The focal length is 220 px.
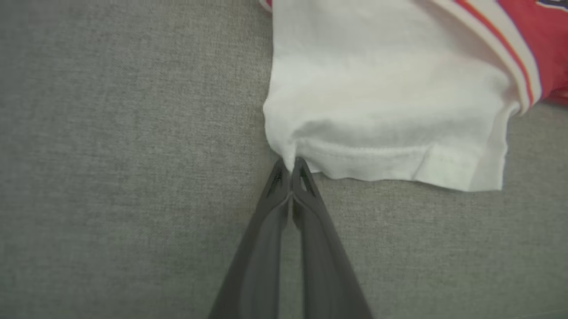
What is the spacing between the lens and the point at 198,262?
0.297ft

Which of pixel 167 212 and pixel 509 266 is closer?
pixel 167 212

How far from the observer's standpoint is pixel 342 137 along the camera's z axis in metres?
0.10

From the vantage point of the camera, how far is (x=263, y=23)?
108 mm

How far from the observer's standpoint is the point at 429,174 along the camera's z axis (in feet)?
0.35

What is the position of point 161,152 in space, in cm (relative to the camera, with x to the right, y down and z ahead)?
(-5.2, 0.0, 9.1)

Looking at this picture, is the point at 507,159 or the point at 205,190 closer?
the point at 205,190

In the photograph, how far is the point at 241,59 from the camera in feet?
0.34

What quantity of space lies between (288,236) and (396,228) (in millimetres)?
53

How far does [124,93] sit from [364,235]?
0.412 ft

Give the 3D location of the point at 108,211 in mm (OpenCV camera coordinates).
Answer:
(-71, 24, 86)

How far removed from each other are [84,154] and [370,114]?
0.12m

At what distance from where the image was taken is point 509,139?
11.7 cm

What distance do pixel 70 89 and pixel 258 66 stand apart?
0.272ft

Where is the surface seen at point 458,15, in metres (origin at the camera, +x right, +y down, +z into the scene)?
(0.080, -0.063, 0.094)

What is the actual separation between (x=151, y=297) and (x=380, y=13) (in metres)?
0.16

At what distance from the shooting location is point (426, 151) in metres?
0.11

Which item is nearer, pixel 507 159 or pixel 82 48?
pixel 82 48

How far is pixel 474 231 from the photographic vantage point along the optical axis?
0.357 ft

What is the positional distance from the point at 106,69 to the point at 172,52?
2.9cm

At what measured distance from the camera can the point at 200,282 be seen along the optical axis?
9.1 cm
